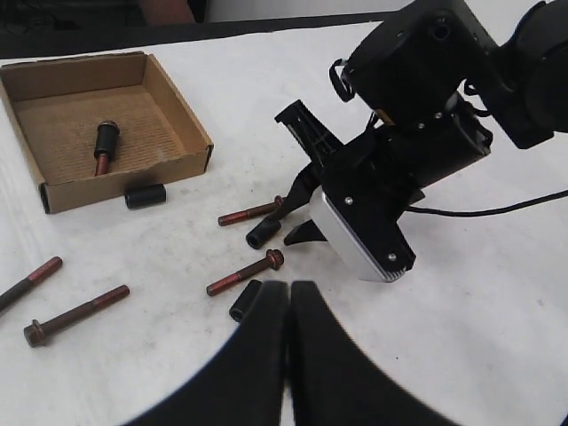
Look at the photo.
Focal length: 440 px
Query: Am I right that pixel (513,296) is closer to the camera than pixel (315,36), or not? Format: JSON
Result: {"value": true}
Query: Camera-to-pixel (82,138) range? Measure in cm. A rough figure will do. Format: JSON
Result: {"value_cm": 43}
Query: Given pixel (180,349) and pixel (484,249), return the one closer to the camera. Format: JSON
Result: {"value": "pixel (180,349)"}
Query: Along the viewing direction, how far away is pixel (159,145)? Measure in cm. A rough figure will do. Format: JSON
Result: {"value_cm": 46}
Query: Estimate how far from the lens pixel (441,207) is. Measure in cm. A rough figure will do. Format: JSON
Result: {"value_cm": 52}
Query: how far away is pixel (82,138) from pixel (315,36)
Measure in cm. A rough figure will do. Format: JSON
Result: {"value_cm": 41}
